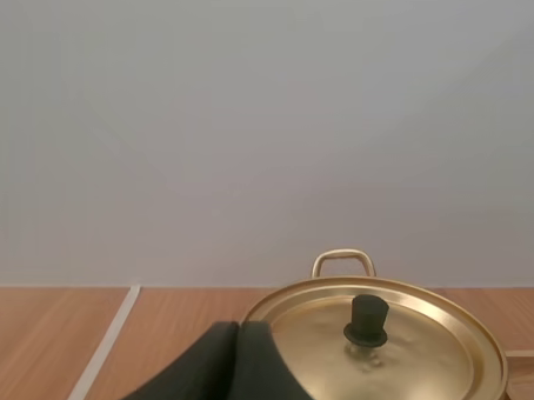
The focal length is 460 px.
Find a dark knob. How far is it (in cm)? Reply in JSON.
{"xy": [364, 332], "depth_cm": 28.8}
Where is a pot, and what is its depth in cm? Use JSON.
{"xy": [387, 355], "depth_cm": 28.0}
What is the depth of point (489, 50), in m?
0.420
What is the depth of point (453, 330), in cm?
31.7
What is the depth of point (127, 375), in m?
0.368
